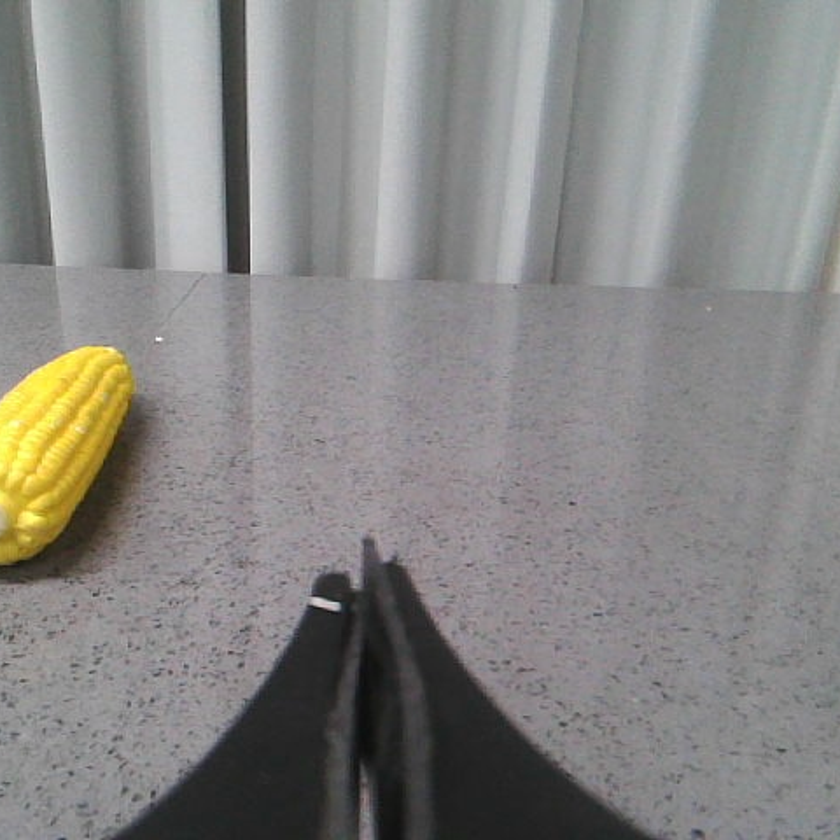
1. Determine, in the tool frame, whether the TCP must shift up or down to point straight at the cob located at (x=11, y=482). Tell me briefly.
Go down.
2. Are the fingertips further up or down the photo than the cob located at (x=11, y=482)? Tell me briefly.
The fingertips are further down in the photo.
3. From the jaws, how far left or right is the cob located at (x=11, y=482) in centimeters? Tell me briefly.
For the cob located at (x=11, y=482): 11.8 cm to the left.
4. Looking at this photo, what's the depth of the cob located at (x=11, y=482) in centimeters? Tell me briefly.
I'd estimate 29.2 cm.
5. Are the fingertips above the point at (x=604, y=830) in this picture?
Yes.
